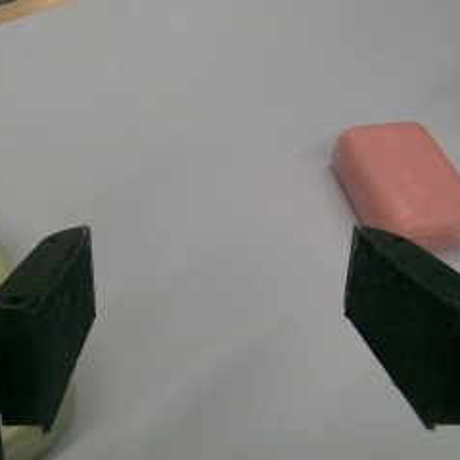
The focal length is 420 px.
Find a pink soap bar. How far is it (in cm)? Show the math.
Location: (411, 196)
Opposite edges: (356, 126), (446, 246)
Apparent span = sqrt((446 - 356)^2 + (246 - 126)^2) = 150 px
Physical span ≈ 8.0 cm
Depth = focal length * physical span / apparent span = 420 * 8.0 / 150 = 22.4 cm
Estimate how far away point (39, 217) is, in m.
0.235
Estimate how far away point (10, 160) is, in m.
0.261
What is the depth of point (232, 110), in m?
0.288
